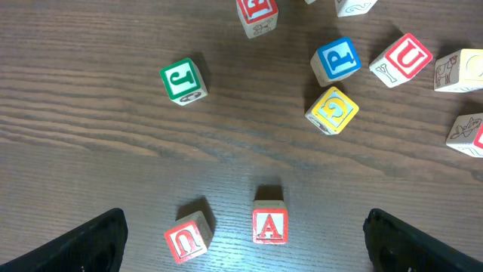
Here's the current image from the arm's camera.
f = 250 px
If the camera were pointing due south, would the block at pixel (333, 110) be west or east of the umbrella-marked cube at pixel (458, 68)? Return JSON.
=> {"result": "east"}
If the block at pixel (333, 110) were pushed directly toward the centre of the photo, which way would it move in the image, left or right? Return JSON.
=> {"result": "left"}
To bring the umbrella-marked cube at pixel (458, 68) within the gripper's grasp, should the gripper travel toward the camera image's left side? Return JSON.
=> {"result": "no"}
